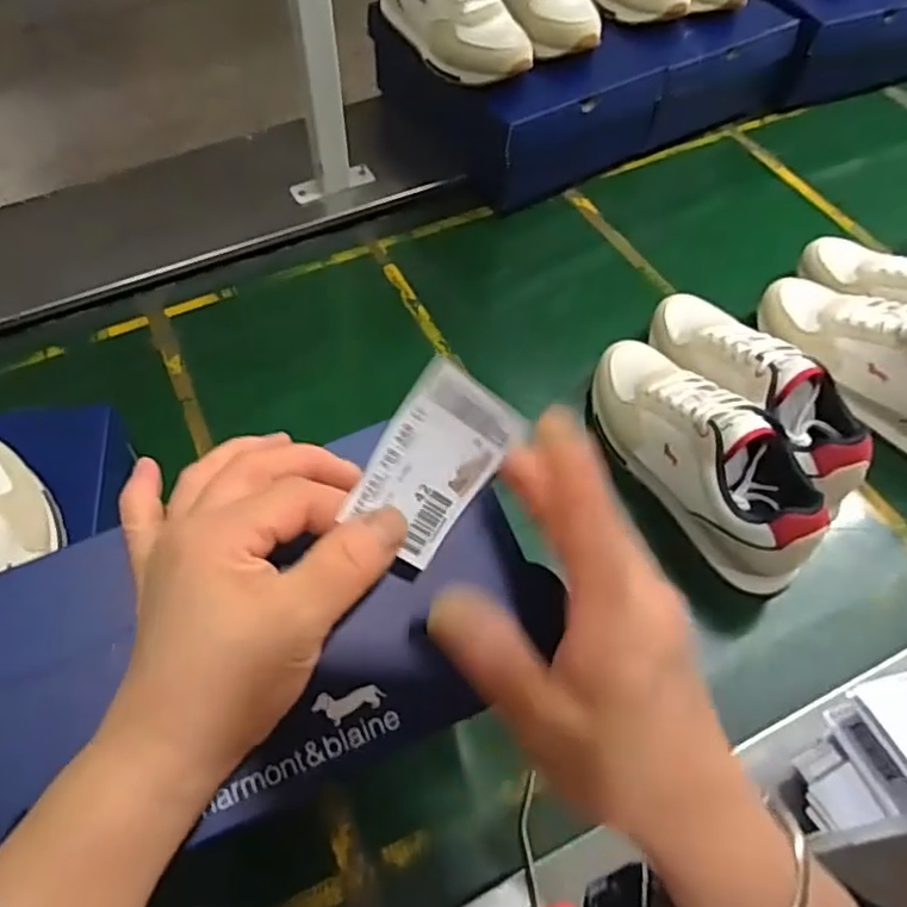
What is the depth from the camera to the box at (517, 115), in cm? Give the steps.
Edges: (369, 37), (663, 80)
Real size parallel to the image plane ≈ 42.3 cm
Apparent size = sqrt((663 - 369)^2 + (80 - 37)^2) = 297 px
Focal length ≈ 710 px
Depth = focal length * real size / apparent size = 710 * 42.3 / 297 = 101.1 cm
